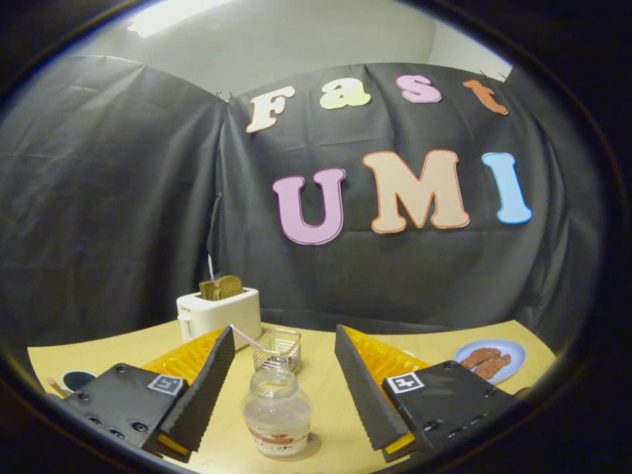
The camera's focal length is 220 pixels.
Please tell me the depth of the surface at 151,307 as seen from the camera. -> 27.9 inches
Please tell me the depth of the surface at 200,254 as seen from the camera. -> 39.0 inches
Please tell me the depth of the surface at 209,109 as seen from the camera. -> 39.0 inches
